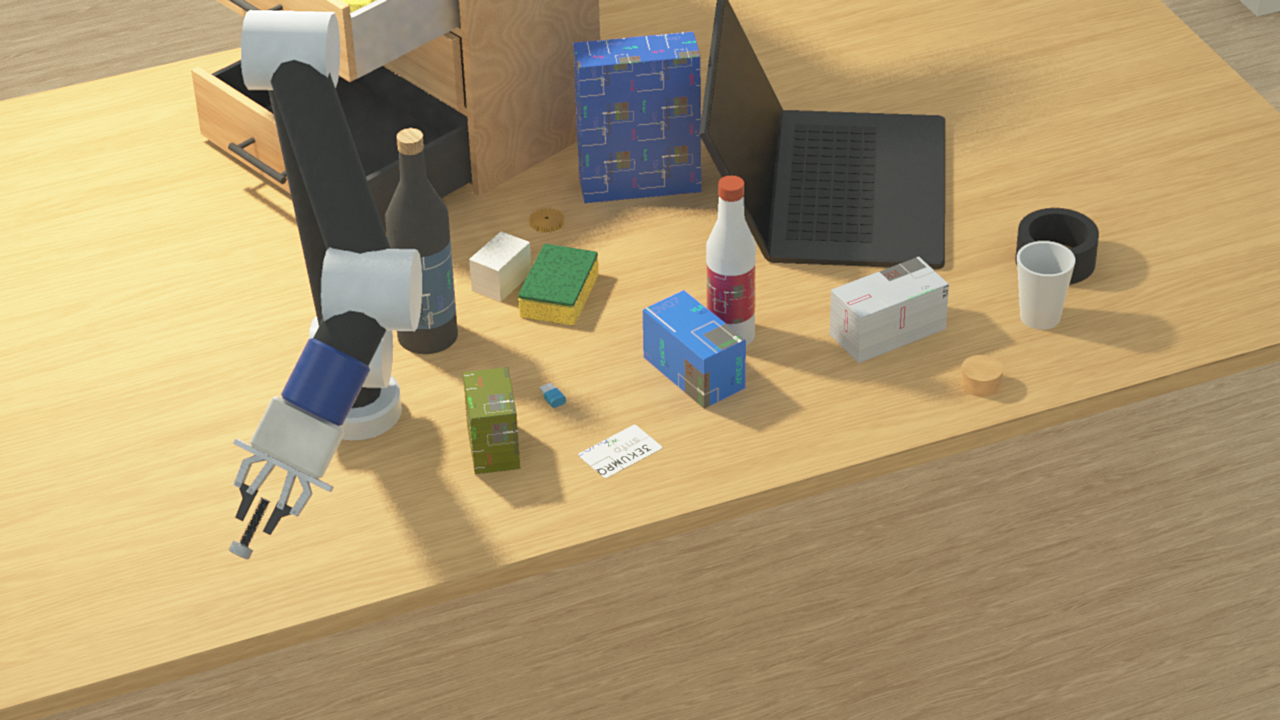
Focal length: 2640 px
Distance of the bottle seen at (732, 262) from the lens? A rough figure will do.
~3.2 m
How far is the laptop seen at (822, 168) from me, looking through this camera? A rough figure will do.
~3.5 m
Tell which is farther away: the point at (1175, 568) or the point at (875, 186).
the point at (1175, 568)
At what distance from the camera does the box seen at (638, 116) appear? A rough figure will do.
~3.4 m
Estimate the distance between the camera and the point at (877, 327). A rough figure will do.
~3.2 m
